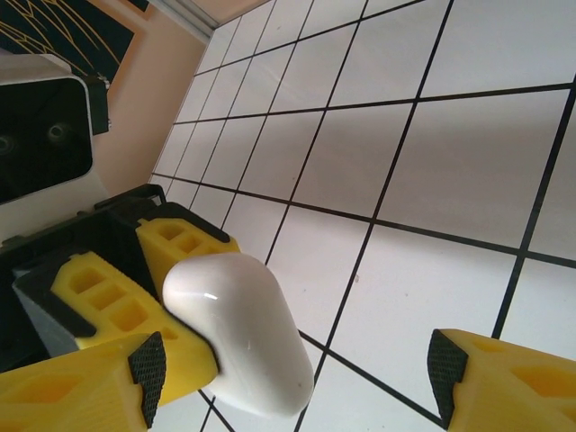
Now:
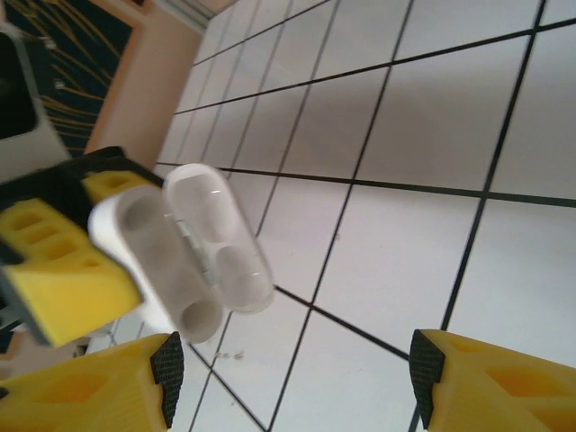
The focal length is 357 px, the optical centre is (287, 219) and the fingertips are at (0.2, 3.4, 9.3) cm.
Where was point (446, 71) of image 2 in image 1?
[478, 116]
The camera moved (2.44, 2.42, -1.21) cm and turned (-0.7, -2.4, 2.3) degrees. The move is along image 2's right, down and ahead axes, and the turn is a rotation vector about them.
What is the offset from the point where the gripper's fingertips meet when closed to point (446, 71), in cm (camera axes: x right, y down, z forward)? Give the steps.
Match in image 1: (478, 116)
Lens distortion: small
With the camera's turn undone = (478, 116) rotated by (0.7, 2.4, -2.3) degrees = (494, 101)
Parallax in x = 494 − 446 = 48 px
Pixels from centre = 494 − 287 = 207 px
Depth = (focal length × move right − pixels from centre × move ahead) / parallax = (357 × 2.44 − 207 × (-1.21)) / 48 = (871.08 − (-250.47)) / 48 = 1121.55 / 48 = 23.4 cm
Right of the camera ≈ 10.5 cm
Down from the camera ≈ -9.8 cm
Offset = (right, down, depth) − fingertips = (10.5, -9.8, 23.4) − (0.2, 3.4, 9.3) = (10.3, -13.2, 14.1) cm
Is that point where the fingertips would close? no
